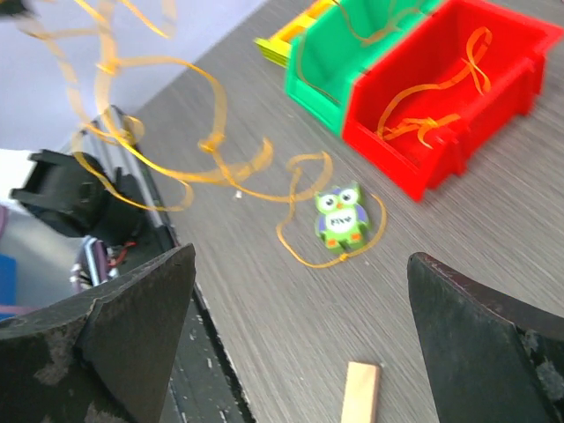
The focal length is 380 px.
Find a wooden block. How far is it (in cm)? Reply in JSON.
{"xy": [363, 374], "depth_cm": 32.1}
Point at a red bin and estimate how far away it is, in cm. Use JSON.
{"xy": [469, 56], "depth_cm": 40.8}
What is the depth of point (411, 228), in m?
0.374
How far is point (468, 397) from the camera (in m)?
0.093
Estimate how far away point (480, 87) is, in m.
0.405
